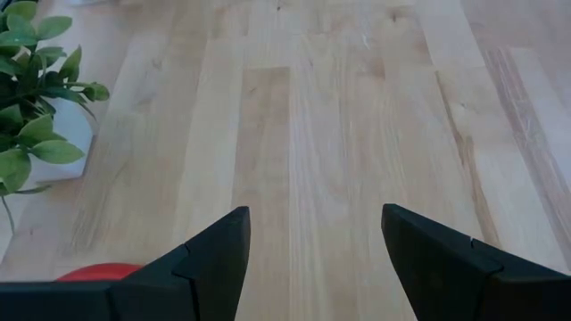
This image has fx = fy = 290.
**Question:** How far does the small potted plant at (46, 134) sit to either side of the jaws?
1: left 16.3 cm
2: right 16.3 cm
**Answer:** 1

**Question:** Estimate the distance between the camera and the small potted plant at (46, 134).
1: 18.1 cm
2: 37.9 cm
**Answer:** 1

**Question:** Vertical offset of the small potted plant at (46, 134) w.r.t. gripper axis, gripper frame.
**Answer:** up 1.1 cm

